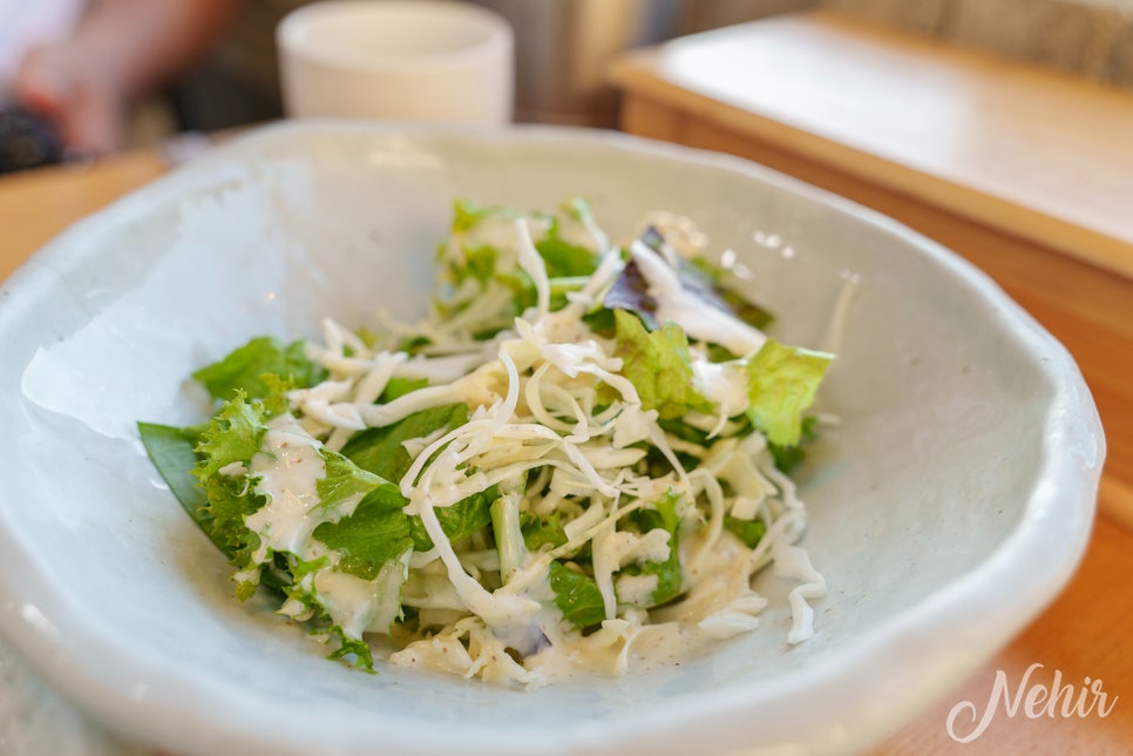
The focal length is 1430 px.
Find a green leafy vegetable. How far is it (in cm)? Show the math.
Location: (257, 368)
Opposite edges: (194, 378), (321, 368)
Size in the image = sqrt((321 - 194)^2 + (378 - 368)^2) = 127 px
Actual size ≈ 2.8 cm
Depth = focal length * actual size / size in the image = 1430 * 2.8 / 127 = 31.5 cm
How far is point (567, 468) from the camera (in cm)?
28.4
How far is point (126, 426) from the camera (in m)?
0.288
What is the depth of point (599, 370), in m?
0.290
